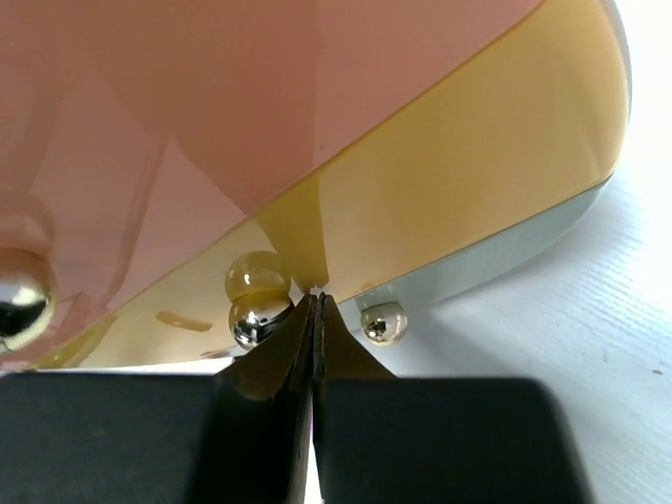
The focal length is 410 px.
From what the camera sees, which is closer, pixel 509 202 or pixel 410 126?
pixel 410 126

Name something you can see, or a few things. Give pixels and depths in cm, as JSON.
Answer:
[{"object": "small metal knob", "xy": [259, 318], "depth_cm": 13.2}]

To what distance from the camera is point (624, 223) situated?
19.0cm

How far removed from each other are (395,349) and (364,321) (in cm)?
7.7

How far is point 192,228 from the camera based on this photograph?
10.7 centimetres

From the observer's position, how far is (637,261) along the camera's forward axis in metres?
0.185

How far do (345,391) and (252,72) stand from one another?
63 millimetres

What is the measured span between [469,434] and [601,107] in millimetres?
93

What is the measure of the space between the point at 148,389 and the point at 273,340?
2.63 inches

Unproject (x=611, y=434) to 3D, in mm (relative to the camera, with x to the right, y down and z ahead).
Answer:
(124, 79, 183)

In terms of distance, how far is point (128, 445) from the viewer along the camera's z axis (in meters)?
0.030

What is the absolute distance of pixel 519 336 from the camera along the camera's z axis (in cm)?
21.2

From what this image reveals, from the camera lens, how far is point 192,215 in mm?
103

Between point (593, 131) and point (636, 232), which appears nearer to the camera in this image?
point (593, 131)

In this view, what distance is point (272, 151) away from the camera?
0.298 ft

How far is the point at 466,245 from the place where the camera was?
0.137 metres

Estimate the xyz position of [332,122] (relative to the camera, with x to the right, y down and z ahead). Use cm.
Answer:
(-0.1, -2.9, 8.6)

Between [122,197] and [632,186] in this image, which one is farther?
[632,186]
